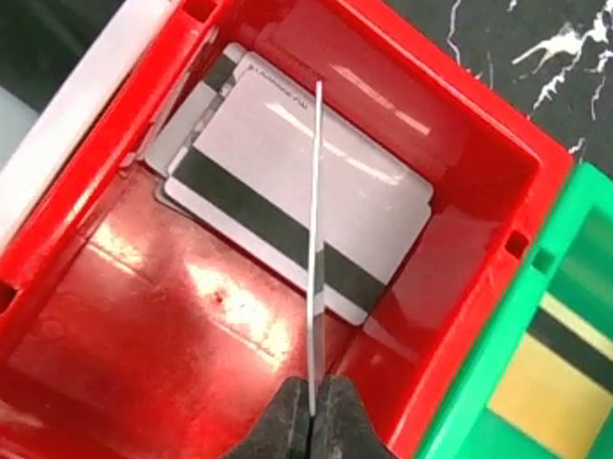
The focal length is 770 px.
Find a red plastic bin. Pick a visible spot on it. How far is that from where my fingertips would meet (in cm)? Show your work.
Where the fingertips would meet: at (314, 393), depth ≈ 14.9 cm
Red plastic bin: at (121, 346), depth ≈ 26.6 cm
Forward = object depth - fingertip depth = 26.6 - 14.9 = 11.7 cm
Right of the fingertips ≈ -7.3 cm
Down from the fingertips ≈ -0.2 cm
Total distance = sqrt(forward^2 + right^2 + down^2) = sqrt(11.7^2 + (-7.3)^2 + (-0.2)^2) = 13.8 cm
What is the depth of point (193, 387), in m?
0.27
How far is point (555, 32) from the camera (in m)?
0.32
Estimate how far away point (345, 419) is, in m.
0.12
